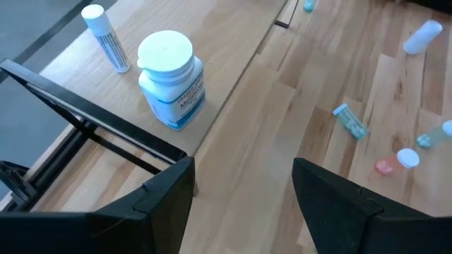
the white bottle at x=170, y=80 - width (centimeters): 5.2
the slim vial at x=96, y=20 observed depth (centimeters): 19.1
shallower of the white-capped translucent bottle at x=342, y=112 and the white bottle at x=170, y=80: white bottle
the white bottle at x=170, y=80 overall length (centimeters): 8.3
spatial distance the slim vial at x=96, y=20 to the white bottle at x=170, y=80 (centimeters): 9.4
